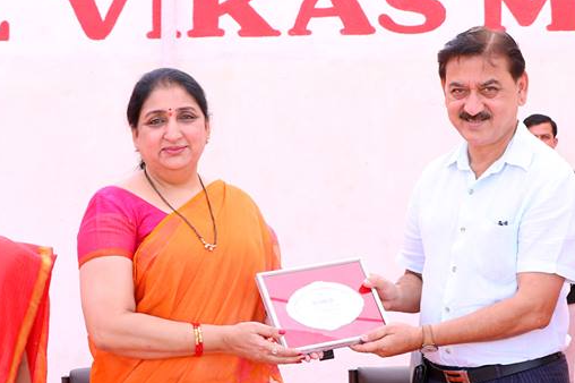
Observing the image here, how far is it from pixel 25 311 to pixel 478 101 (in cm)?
119

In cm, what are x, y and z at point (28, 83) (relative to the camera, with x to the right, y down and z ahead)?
(-128, -53, 491)

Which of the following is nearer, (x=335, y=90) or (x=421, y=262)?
(x=421, y=262)

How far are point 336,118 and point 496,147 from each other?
2632 mm

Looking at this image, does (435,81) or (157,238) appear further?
(435,81)

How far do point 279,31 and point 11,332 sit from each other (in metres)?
2.87

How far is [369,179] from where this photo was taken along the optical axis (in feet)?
16.2

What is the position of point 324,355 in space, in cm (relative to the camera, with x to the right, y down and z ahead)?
(9, 38, 229)

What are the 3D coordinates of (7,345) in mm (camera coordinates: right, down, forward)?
(-656, 360, 2316)

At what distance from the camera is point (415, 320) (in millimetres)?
4895

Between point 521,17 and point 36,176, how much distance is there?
2546 mm

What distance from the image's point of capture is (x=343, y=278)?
242cm

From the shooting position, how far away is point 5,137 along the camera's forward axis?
194 inches

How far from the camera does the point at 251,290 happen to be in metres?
2.36

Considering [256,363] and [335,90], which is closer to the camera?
[256,363]

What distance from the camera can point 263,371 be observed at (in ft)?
7.93

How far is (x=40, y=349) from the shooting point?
2.42 meters

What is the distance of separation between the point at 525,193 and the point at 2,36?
339cm

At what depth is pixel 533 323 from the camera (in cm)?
218

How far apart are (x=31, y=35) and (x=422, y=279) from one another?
119 inches

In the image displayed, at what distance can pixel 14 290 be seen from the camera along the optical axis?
234 centimetres
